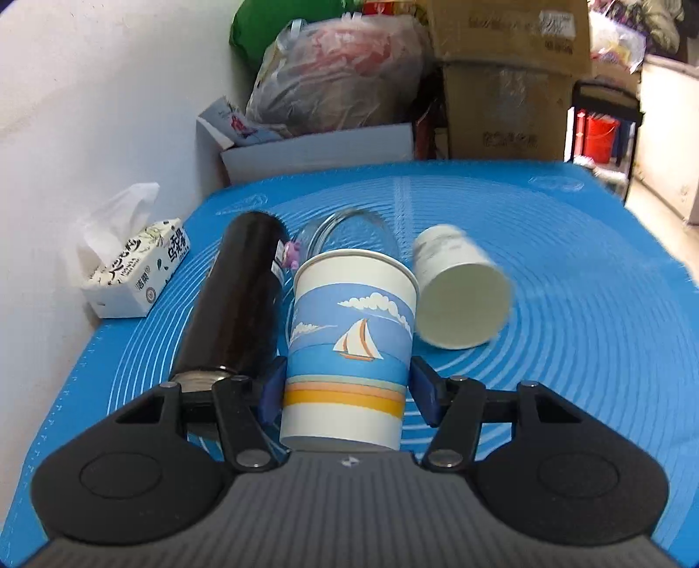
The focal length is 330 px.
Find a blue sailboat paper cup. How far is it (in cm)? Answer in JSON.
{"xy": [350, 342], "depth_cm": 12.6}
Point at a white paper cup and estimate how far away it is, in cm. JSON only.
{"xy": [464, 292], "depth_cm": 19.6}
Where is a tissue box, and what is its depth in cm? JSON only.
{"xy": [125, 289], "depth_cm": 27.6}
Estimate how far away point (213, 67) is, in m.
0.536
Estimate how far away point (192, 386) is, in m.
0.154
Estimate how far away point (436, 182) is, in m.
0.443
